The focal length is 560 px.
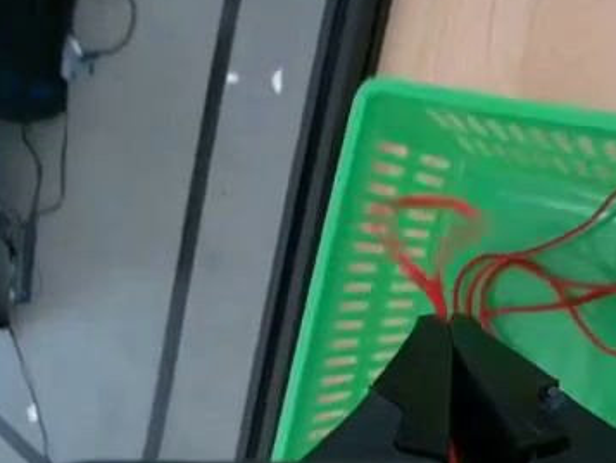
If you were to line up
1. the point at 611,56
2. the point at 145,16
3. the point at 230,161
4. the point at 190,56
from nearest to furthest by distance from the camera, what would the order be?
1. the point at 611,56
2. the point at 230,161
3. the point at 190,56
4. the point at 145,16

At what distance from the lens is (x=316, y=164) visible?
232 millimetres

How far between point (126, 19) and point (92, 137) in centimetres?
39.7

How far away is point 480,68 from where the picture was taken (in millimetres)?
205

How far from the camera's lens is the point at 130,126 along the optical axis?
1.861 metres

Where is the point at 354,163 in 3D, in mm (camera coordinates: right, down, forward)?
(15, -21, 175)

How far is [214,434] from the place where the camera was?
1.555 m

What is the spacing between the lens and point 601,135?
129mm

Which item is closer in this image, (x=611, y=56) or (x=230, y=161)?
(x=611, y=56)

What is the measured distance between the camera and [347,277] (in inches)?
7.32

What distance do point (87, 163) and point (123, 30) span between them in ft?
1.480

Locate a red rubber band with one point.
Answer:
[416, 253]

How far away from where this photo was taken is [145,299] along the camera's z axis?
1.777 m

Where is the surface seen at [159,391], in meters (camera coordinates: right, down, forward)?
(-0.426, 0.471, 1.719)

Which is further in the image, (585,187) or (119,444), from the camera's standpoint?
(119,444)

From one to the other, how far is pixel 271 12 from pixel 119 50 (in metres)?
0.669

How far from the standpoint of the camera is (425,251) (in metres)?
0.207

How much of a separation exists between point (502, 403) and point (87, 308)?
2079 millimetres

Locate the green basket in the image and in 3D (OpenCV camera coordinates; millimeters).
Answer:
[364, 304], at (20, 26, 195)
